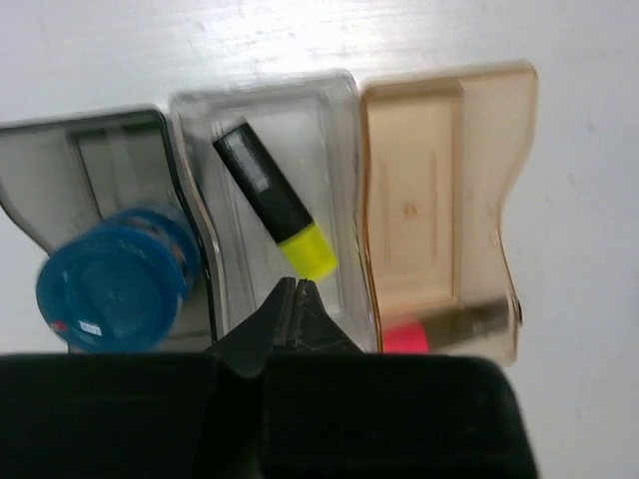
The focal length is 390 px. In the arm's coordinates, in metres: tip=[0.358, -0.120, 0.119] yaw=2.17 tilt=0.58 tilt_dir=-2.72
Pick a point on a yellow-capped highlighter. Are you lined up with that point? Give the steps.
Yellow-capped highlighter: pixel (278, 214)
Where the gripper would land: (286, 225)
Gap right in the image ~ -0.006 m
Gap up in the image ~ 0.008 m
Image right, in the arm's axes = (cos(yaw), sin(yaw)) = (cos(2.17), sin(2.17)) = (-0.564, 0.826)
Image up, in the arm's axes = (-sin(yaw), cos(yaw)) = (-0.826, -0.564)
Move = gap right * image right + gap up * image up = -0.006 * (-0.564, 0.826) + 0.008 * (-0.826, -0.564) = (-0.003, -0.009) m
Target = tip + move = (0.358, -0.120) + (-0.003, -0.009) = (0.355, -0.129) m
Length of the move = sqrt((-0.003)**2 + (-0.009)**2) = 0.009 m
Lined up (within 0.02 m)? 0.009 < 0.02, so yes
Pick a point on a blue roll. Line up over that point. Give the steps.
Blue roll: pixel (115, 281)
Where the gripper would land: (286, 225)
Gap right in the image ~ -0.084 m
Gap up in the image ~ -0.011 m
Image right, in the arm's axes = (cos(yaw), sin(yaw)) = (cos(2.17), sin(2.17)) = (-0.564, 0.826)
Image up, in the arm's axes = (-sin(yaw), cos(yaw)) = (-0.826, -0.564)
Move = gap right * image right + gap up * image up = -0.084 * (-0.564, 0.826) + (-0.011) * (-0.826, -0.564) = (0.056, -0.063) m
Target = tip + move = (0.358, -0.120) + (0.056, -0.063) = (0.414, -0.183) m
Length of the move = sqrt(0.056**2 + (-0.063)**2) = 0.084 m
Lined up to begin with (within 0.02 m)? 0.084 >= 0.02, so no
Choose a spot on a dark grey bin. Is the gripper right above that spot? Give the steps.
Dark grey bin: pixel (56, 165)
Where the gripper would land: (286, 225)
Gap right in the image ~ -0.134 m
Gap up in the image ~ 0.037 m
Image right, in the arm's axes = (cos(yaw), sin(yaw)) = (cos(2.17), sin(2.17)) = (-0.564, 0.826)
Image up, in the arm's axes = (-sin(yaw), cos(yaw)) = (-0.826, -0.564)
Move = gap right * image right + gap up * image up = -0.134 * (-0.564, 0.826) + 0.037 * (-0.826, -0.564) = (0.045, -0.132) m
Target = tip + move = (0.358, -0.120) + (0.045, -0.132) = (0.403, -0.252) m
Length of the move = sqrt(0.045**2 + (-0.132)**2) = 0.139 m
Lined up (within 0.02 m)? 0.139 >= 0.02, so no
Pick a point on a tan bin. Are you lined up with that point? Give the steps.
Tan bin: pixel (439, 190)
Where the gripper would land: (286, 225)
Gap right in the image ~ 0.100 m
Gap up in the image ~ 0.017 m
Image right, in the arm's axes = (cos(yaw), sin(yaw)) = (cos(2.17), sin(2.17)) = (-0.564, 0.826)
Image up, in the arm's axes = (-sin(yaw), cos(yaw)) = (-0.826, -0.564)
Move = gap right * image right + gap up * image up = 0.100 * (-0.564, 0.826) + 0.017 * (-0.826, -0.564) = (-0.070, 0.073) m
Target = tip + move = (0.358, -0.120) + (-0.070, 0.073) = (0.288, -0.047) m
Length of the move = sqrt((-0.070)**2 + 0.073**2) = 0.101 m
Lined up (within 0.02 m)? 0.101 >= 0.02, so no
